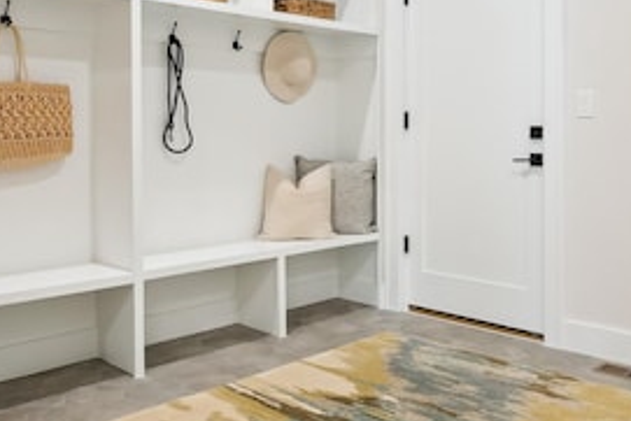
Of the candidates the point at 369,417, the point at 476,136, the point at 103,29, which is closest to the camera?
the point at 369,417

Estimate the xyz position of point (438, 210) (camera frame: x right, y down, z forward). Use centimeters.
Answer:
(68, -1, 386)

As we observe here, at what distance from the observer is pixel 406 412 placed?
101 inches

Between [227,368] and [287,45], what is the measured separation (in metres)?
1.78

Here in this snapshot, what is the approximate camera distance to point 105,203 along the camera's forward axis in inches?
122

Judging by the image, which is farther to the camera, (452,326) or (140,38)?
(452,326)

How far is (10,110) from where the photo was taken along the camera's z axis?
282 centimetres

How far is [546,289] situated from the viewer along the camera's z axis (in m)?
3.33

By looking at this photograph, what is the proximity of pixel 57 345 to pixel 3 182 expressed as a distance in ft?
2.46

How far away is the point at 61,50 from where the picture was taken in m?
3.02

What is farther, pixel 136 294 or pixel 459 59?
pixel 459 59

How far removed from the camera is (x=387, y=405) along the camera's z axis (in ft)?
8.64

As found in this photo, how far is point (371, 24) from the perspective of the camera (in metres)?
3.99

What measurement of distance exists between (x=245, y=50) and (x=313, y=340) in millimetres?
1553

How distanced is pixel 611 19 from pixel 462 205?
122cm

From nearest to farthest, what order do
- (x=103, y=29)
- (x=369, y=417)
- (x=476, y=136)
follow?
1. (x=369, y=417)
2. (x=103, y=29)
3. (x=476, y=136)

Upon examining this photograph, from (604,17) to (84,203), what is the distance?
246cm

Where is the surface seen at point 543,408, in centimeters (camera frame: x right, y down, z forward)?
(83, 70, 259)

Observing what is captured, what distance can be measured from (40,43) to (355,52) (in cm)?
184

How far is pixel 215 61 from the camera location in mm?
3618

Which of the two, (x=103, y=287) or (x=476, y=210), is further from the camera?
(x=476, y=210)

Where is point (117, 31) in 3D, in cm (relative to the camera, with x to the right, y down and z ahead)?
(-83, -76, 294)

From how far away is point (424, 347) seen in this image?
331cm
